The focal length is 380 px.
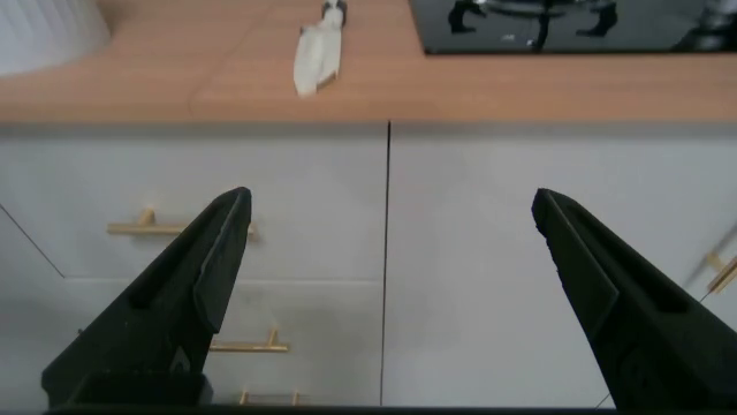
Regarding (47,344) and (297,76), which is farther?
(47,344)

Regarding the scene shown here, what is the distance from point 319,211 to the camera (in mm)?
383

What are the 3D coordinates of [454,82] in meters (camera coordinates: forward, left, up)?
(0.318, -0.074, 0.105)

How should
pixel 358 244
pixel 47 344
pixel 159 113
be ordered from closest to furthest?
pixel 159 113
pixel 358 244
pixel 47 344

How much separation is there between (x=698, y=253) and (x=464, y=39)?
35.3 cm

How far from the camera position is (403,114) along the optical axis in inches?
11.67

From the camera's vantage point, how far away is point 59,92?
11.71 inches

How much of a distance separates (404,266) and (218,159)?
24.0 cm

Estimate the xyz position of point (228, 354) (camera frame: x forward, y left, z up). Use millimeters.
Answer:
(631, 232, -249)

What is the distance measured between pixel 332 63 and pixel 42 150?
0.265 m

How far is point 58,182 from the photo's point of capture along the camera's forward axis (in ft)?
1.173

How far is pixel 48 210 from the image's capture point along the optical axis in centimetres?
38.6

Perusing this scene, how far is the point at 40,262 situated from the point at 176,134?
0.300 meters

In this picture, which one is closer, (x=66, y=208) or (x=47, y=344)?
(x=66, y=208)

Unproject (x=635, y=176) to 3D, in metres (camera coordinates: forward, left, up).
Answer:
(0.344, -0.247, 0.027)

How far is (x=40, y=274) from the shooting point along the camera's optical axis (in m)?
0.470

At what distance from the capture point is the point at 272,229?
40.4 cm

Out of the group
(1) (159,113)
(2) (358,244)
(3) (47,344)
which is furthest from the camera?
(3) (47,344)

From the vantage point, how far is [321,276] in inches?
18.33

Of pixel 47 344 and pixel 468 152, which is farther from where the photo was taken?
pixel 47 344

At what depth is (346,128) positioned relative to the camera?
308 mm

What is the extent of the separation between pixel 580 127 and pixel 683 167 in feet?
0.384

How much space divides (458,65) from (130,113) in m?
0.277
